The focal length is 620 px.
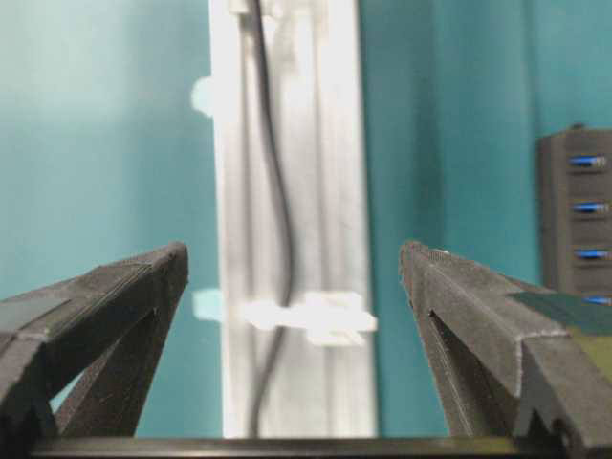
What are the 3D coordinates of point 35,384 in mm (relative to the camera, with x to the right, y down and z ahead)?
(-34, 19, 79)

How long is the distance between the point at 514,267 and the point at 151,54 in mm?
190

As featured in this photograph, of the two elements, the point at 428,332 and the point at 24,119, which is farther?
the point at 24,119

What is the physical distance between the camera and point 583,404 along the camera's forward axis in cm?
7.1

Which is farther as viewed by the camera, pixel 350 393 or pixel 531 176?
pixel 531 176

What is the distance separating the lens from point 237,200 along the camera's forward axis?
254 millimetres

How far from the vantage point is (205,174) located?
0.272 m

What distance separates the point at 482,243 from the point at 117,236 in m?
0.163

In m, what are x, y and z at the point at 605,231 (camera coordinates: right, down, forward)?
(0.136, -0.003, 0.278)

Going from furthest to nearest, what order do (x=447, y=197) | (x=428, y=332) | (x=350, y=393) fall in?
1. (x=447, y=197)
2. (x=350, y=393)
3. (x=428, y=332)

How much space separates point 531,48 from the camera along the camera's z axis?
295 millimetres

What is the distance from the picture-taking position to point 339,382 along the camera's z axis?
0.812 feet

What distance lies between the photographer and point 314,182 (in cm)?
25.9

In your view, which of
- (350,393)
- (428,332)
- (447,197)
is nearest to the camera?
(428,332)

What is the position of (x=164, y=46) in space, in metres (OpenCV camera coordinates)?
(-0.061, -0.085, 0.274)

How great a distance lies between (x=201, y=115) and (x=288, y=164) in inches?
1.88

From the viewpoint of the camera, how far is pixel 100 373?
11.6cm

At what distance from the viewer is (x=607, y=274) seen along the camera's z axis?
10.88 inches

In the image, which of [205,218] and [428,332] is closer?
[428,332]

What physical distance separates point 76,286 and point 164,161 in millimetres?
171

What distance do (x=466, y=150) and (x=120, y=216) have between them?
0.520 ft

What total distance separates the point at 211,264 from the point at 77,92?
0.094 metres

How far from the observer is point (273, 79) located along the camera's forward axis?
0.265 m
